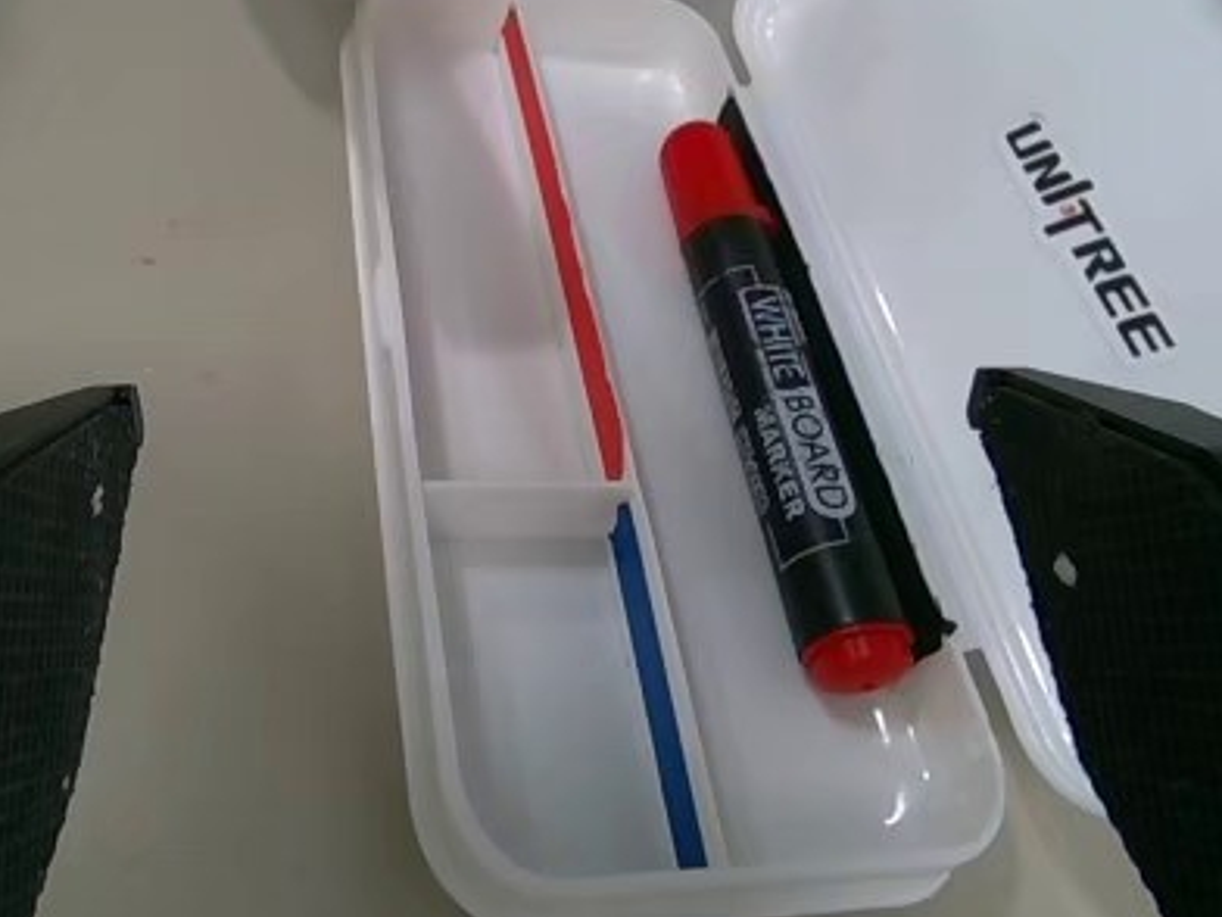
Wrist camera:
the red marker at pixel (843, 612) how wide
I need it in cm.

1.6

What distance is the red marker at pixel (843, 612) from the camera at (cm)?

19.9

